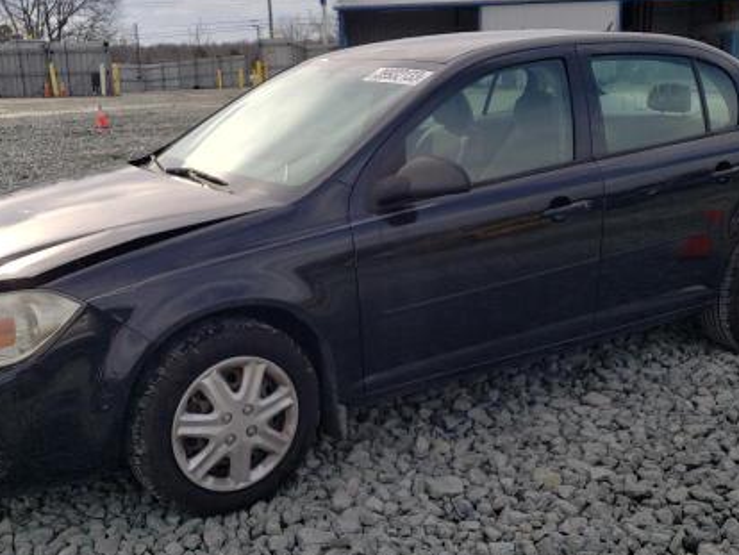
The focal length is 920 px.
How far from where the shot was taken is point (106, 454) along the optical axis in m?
3.02

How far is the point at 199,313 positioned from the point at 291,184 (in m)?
0.68

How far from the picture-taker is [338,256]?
129 inches

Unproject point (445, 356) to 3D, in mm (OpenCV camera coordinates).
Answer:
(298, 309, 3623)

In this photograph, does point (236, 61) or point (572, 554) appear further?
point (236, 61)

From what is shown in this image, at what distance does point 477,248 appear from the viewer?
3.58 m

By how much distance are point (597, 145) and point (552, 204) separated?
16.3 inches

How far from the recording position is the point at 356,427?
3903mm

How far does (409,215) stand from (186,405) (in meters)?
1.08

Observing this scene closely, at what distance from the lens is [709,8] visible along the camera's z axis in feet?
102

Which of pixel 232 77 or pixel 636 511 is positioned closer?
pixel 636 511

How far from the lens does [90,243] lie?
10.2ft

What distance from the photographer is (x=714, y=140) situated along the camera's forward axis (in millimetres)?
4341

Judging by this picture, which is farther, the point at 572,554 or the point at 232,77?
the point at 232,77

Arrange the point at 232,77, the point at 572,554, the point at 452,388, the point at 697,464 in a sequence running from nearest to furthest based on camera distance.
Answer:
the point at 572,554, the point at 697,464, the point at 452,388, the point at 232,77

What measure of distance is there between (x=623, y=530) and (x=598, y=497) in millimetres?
225

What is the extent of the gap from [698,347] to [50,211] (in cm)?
319

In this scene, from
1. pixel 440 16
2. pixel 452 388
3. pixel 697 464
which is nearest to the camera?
pixel 697 464

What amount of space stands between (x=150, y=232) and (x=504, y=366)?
5.11 feet

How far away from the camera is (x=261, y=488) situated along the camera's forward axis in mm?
3248

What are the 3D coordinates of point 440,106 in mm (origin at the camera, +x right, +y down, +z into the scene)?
(279, -679, 3633)

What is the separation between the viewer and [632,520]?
10.4 feet

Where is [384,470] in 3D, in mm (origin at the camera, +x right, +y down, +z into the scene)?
(58, 746, 3562)
